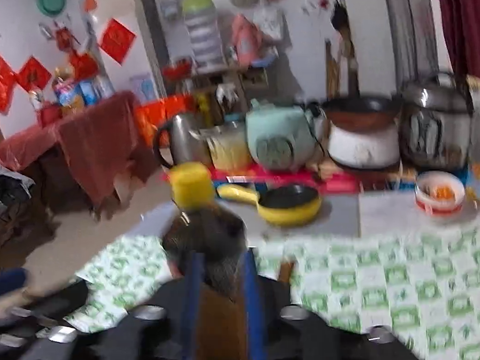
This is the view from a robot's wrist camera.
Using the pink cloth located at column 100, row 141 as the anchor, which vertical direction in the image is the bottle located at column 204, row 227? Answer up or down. down
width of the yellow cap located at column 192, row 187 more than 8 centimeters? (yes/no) No
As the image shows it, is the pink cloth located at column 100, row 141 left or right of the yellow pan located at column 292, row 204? left
